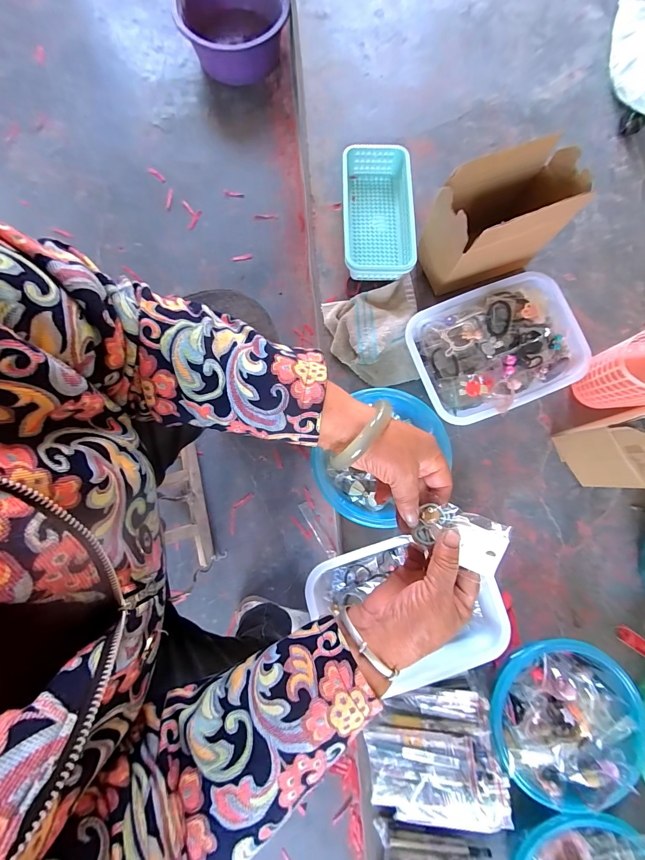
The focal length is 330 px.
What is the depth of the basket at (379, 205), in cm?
64.1
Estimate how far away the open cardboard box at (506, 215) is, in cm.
56.7
